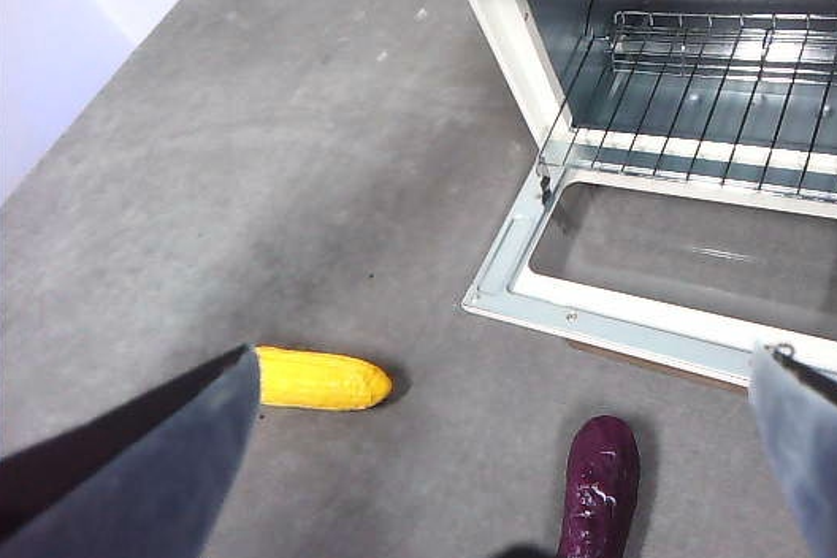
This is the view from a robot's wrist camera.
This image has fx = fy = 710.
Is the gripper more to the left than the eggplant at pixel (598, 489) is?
Yes
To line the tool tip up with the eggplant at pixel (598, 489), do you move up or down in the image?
In this camera frame, the fingers aim at the eggplant at pixel (598, 489) once they move down.
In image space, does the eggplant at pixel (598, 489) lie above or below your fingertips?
The eggplant at pixel (598, 489) appears below the fingertips in the picture.
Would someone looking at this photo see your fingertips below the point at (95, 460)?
No.
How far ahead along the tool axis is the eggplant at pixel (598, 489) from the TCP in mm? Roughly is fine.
In the pointing direction, the distance still to close between the jaws and the eggplant at pixel (598, 489) is 213 mm.
